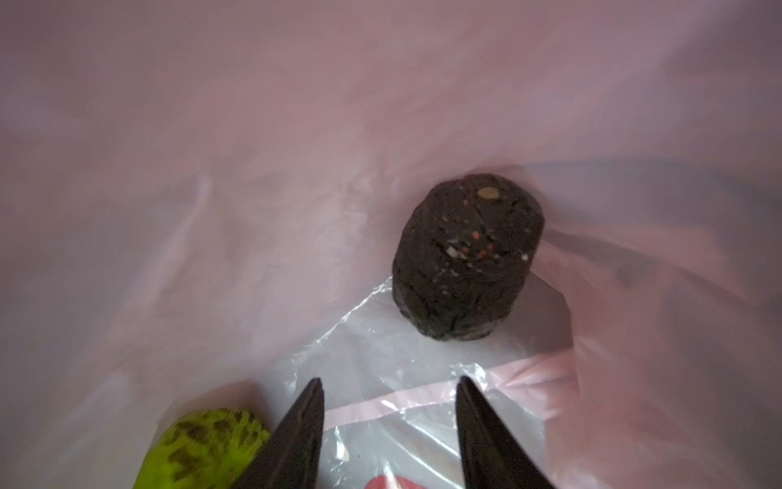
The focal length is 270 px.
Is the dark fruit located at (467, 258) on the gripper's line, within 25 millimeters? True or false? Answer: false
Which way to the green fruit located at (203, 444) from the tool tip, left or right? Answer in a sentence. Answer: That's left.
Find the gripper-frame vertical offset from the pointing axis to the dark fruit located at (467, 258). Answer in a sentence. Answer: It's 35 millimeters up.
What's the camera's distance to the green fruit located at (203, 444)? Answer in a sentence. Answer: It's about 143 millimeters away.
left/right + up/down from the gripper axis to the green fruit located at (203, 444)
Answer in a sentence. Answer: Move 95 millimeters left and 67 millimeters down.
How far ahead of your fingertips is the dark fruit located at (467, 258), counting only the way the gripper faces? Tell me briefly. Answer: About 27 millimeters, forward only.
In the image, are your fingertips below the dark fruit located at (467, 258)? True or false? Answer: True.
